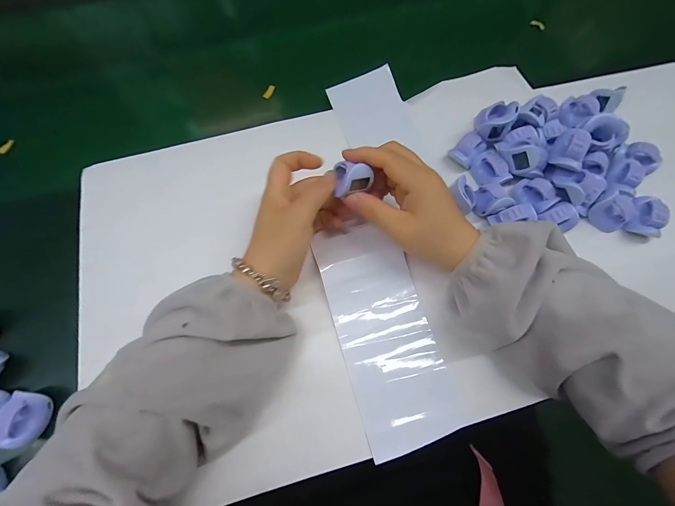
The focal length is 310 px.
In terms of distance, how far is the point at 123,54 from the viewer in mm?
1181

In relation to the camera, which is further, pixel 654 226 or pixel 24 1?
pixel 24 1

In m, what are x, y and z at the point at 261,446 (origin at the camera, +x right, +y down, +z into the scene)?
(-0.063, 0.162, 0.258)

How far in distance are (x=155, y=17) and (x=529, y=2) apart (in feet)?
4.20

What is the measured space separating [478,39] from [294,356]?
1.18 meters

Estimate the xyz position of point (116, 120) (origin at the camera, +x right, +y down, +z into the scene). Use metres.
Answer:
(-0.881, -0.529, 1.239)

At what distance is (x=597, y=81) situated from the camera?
2.641ft

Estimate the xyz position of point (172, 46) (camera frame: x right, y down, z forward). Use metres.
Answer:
(-0.664, -0.834, 1.252)

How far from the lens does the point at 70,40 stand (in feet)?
3.50

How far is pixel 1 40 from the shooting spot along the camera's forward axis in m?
0.94

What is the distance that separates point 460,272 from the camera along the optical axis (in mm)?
263

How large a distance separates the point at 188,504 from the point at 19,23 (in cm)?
145.5

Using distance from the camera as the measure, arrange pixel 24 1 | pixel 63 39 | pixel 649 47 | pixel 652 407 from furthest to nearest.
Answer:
pixel 63 39 → pixel 24 1 → pixel 649 47 → pixel 652 407

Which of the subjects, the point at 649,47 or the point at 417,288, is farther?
the point at 649,47

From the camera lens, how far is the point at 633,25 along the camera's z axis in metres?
0.67

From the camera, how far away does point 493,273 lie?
9.63 inches

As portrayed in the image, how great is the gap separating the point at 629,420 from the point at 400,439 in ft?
0.54

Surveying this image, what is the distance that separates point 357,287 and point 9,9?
1.42 meters

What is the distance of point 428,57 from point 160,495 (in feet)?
4.58

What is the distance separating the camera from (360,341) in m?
0.29

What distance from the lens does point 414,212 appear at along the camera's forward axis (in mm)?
257

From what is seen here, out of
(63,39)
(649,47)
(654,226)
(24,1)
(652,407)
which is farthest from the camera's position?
(63,39)

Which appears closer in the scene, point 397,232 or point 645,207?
point 397,232
